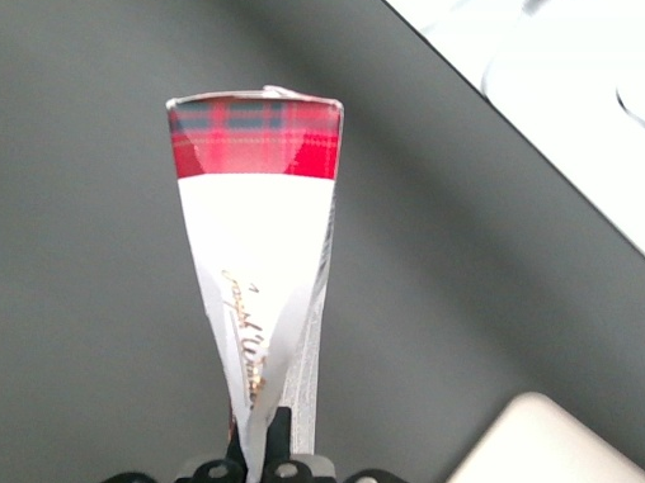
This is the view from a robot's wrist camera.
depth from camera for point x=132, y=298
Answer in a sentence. Point x=132, y=298 has a depth from the camera of 55.8 centimeters.
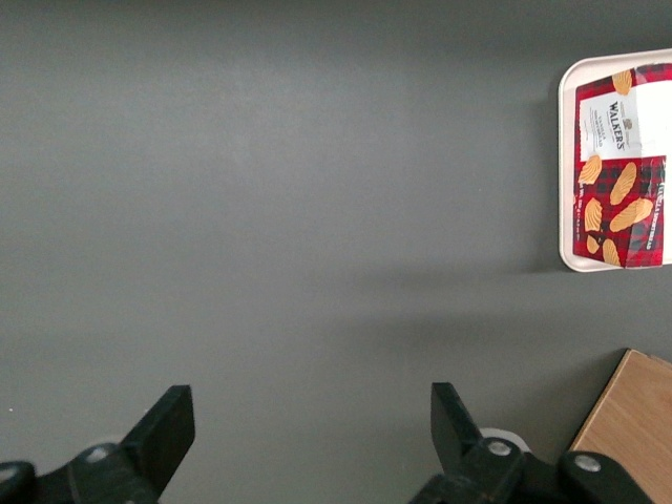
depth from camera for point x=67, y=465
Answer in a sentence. Point x=67, y=465 has a depth from the camera of 10.1 centimeters.
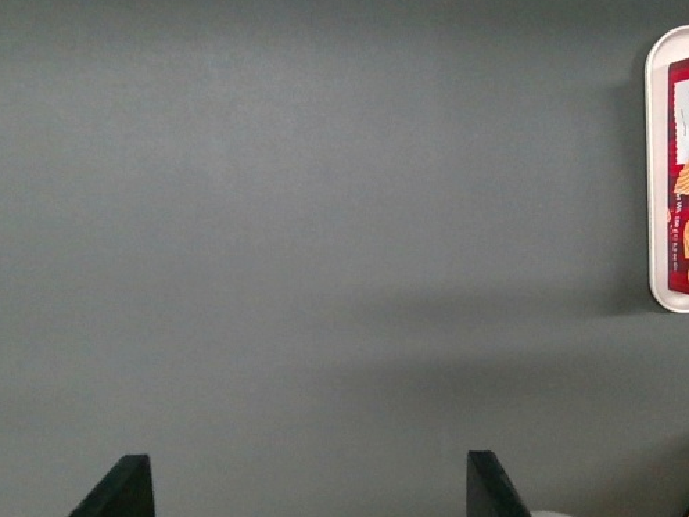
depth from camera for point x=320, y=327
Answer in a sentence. Point x=320, y=327 has a depth from the camera of 53.7 centimeters.
